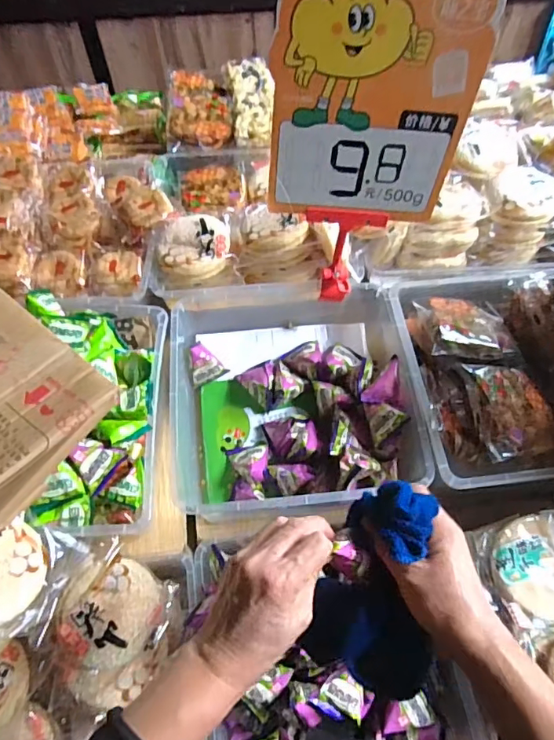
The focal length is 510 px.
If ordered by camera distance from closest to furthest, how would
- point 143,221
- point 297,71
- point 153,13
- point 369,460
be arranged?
point 297,71 < point 369,460 < point 143,221 < point 153,13

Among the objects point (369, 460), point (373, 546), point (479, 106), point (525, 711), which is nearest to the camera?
point (525, 711)

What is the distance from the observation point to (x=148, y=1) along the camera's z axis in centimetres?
153.1

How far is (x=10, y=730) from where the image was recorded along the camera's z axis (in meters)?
0.51

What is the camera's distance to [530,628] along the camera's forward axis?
0.52m

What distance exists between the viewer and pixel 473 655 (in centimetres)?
34.6

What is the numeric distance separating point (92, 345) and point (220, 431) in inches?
8.03

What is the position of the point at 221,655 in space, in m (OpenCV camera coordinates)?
(-0.038, 0.199, 0.351)

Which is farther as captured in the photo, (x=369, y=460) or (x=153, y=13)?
(x=153, y=13)

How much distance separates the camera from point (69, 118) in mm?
968

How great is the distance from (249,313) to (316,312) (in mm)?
102

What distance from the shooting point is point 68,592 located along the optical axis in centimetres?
51.0

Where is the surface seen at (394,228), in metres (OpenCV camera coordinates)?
(0.166, -0.199, 0.728)

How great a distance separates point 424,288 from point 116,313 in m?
0.43

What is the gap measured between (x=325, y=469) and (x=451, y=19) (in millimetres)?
486

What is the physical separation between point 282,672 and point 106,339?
0.45 m

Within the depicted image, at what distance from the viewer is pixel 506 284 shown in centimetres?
71.0

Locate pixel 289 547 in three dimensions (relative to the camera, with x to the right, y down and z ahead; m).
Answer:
(0.010, 0.130, 0.373)

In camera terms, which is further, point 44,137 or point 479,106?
point 479,106

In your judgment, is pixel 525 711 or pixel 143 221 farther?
pixel 143 221

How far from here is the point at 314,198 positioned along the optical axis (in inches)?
23.85

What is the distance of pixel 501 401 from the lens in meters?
0.59

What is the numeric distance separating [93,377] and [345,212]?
0.35 m
